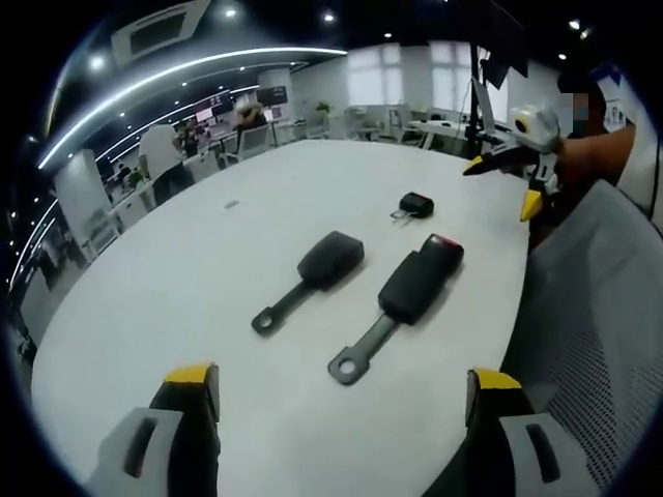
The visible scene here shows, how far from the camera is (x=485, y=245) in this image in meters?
0.28

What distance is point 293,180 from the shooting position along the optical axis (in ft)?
1.70

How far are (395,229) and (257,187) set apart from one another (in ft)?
1.24

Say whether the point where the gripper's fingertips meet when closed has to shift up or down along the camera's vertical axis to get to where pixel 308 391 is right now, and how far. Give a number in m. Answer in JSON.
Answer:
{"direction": "down", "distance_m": 0.046}

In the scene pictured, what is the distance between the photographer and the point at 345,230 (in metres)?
0.33

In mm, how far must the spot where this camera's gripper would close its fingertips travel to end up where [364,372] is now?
63

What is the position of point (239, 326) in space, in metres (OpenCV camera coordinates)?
(-0.107, 0.067, 0.210)

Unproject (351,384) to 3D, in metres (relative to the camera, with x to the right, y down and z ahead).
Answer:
(0.010, 0.099, 0.161)

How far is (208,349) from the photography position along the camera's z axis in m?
0.19

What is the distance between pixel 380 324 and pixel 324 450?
0.411 feet

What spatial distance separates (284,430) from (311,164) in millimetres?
644

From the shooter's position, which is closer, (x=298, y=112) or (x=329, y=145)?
(x=329, y=145)

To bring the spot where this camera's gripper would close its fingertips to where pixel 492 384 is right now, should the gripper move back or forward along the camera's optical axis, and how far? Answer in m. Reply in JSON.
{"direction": "back", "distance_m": 0.045}

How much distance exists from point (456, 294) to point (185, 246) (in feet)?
1.47

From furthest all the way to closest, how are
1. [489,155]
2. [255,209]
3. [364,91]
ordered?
[364,91]
[255,209]
[489,155]

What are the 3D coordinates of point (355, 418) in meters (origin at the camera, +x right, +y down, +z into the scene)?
(0.012, 0.119, 0.138)

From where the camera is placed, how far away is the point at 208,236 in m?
0.36

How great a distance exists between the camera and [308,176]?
20.72 inches

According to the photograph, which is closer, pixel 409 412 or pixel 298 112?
pixel 409 412

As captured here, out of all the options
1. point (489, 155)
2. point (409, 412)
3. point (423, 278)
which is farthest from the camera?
point (489, 155)

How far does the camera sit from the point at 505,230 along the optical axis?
0.990 feet

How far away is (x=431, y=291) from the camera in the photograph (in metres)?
0.21

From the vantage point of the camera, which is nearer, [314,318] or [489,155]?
[314,318]

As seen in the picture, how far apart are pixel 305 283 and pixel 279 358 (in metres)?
0.09

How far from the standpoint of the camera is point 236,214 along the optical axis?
40.5 cm

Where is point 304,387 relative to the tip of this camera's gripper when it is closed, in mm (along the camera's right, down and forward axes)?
(-33, 44, 44)

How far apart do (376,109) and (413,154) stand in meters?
3.37
